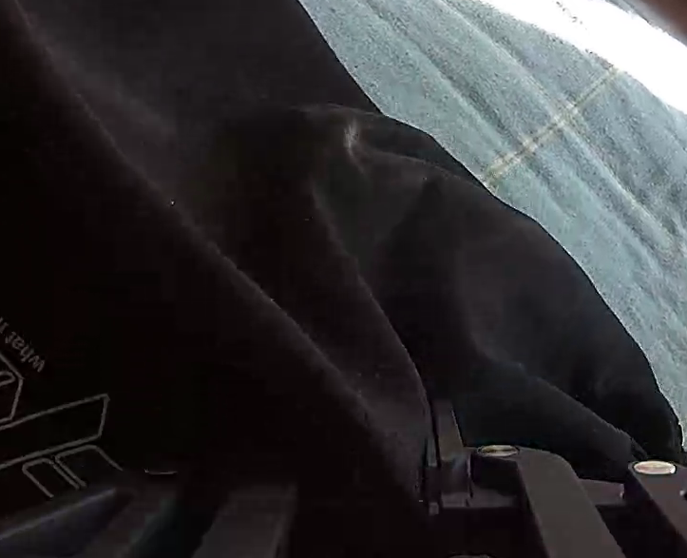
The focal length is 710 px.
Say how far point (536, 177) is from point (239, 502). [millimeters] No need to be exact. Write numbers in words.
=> three hundred four millimetres
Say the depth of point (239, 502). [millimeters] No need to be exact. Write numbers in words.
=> eighty-three millimetres
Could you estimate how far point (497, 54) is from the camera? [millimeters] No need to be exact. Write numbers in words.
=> four hundred two millimetres
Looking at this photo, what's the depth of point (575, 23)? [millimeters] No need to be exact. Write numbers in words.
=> four hundred sixty-six millimetres
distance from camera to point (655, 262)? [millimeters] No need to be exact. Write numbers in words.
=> three hundred sixty-four millimetres
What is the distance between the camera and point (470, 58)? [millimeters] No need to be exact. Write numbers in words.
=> three hundred eighty-nine millimetres
